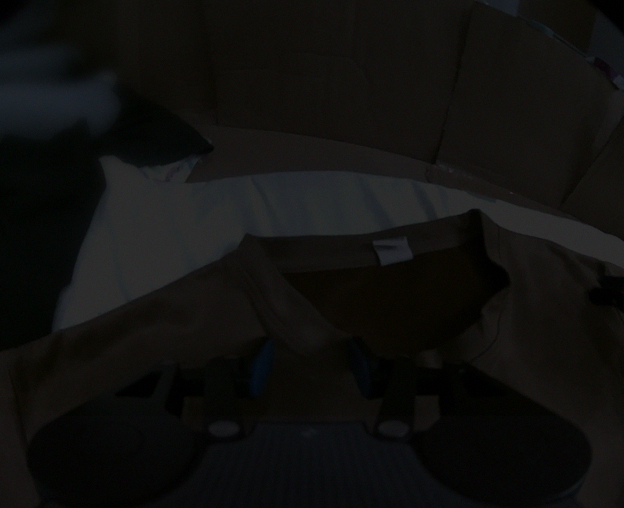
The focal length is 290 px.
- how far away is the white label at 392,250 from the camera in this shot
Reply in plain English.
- Relative to the camera, the white label at 392,250 sits at a depth of 0.198 m.
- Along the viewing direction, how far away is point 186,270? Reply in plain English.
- The distance from the camera to point 186,270 comes out to 0.188 m.
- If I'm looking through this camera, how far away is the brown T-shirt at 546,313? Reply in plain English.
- From where the picture was taken, the brown T-shirt at 546,313 is about 0.170 m away.
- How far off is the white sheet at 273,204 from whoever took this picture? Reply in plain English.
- Relative to the camera, the white sheet at 273,204 sits at a depth of 0.228 m.
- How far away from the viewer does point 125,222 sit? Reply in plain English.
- The image puts point 125,222 at a depth of 0.207 m.
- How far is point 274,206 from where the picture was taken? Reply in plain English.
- From the viewpoint of this photo, point 274,206 is 0.226 m away.
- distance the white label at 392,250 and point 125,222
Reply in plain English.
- The direct distance between the white label at 392,250 and point 125,222 works out to 0.212 m.
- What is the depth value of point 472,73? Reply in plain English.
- Relative to the camera, point 472,73 sits at a depth of 0.233 m.
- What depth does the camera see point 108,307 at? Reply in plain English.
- The distance from the camera to point 108,307 comes out to 0.167 m.
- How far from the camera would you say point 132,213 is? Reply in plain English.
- Point 132,213 has a depth from the camera of 0.213 m.
